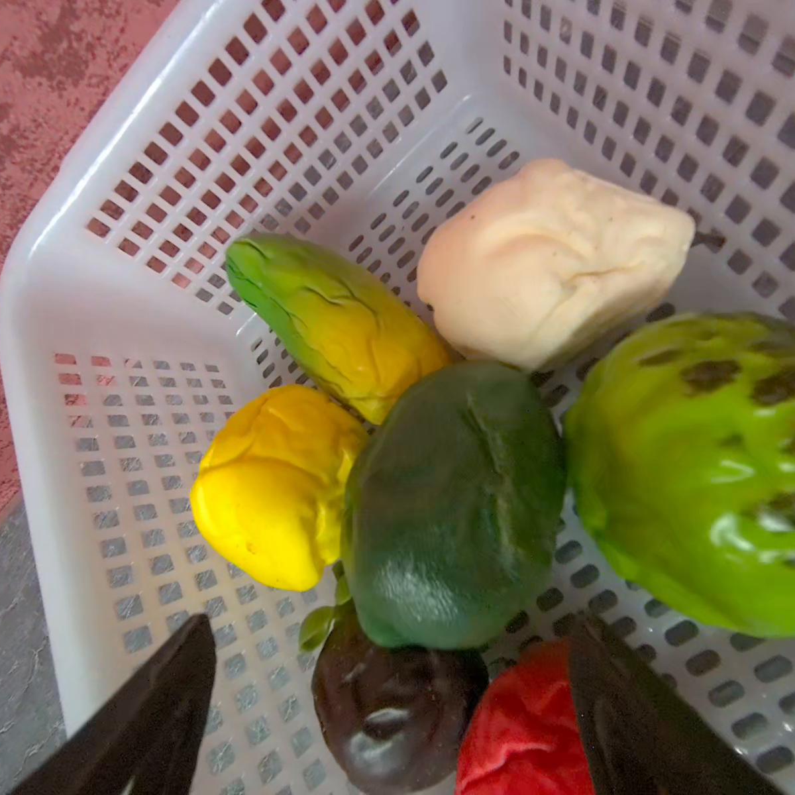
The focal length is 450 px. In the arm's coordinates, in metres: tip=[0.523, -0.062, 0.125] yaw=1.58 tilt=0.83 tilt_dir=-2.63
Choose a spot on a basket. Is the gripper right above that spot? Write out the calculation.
Basket: pixel (29, 413)
Spot straight below the gripper: (435, 609)
Offset right in the picture ≈ -0.149 m
Offset up in the picture ≈ 0.057 m
Picture right, in the arm's axes = (cos(yaw), sin(yaw)) = (cos(1.58), sin(1.58)) = (-0.009, 1.000)
Picture up, in the arm's axes = (-sin(yaw), cos(yaw)) = (-1.000, -0.009)
Move = offset right · picture right + offset up · picture up = -0.149 · (-0.009, 1.000) + 0.057 · (-1.000, -0.009) = (-0.056, -0.150) m
Goal = tip + move = (0.523, -0.062) + (-0.056, -0.150) = (0.467, -0.212) m
Distance to move = √((-0.056)² + (-0.150)²) = 0.160 m
Lined up (within 0.02 m)? 0.160 ≥ 0.02, so no
